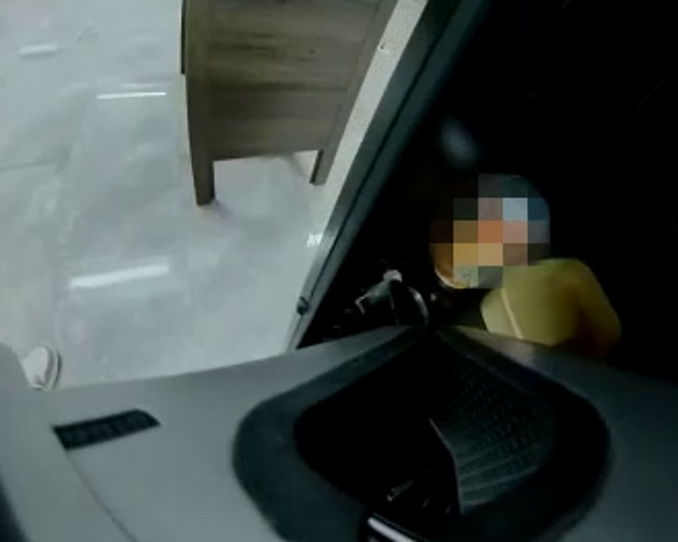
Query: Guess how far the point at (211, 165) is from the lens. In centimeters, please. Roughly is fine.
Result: 89
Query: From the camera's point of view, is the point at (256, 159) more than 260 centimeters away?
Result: no
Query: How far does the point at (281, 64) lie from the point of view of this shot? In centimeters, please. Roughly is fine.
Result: 65
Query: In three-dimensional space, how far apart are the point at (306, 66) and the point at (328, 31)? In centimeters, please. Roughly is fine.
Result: 11
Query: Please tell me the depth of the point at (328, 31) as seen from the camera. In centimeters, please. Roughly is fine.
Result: 60
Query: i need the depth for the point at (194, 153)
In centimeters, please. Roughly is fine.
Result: 81
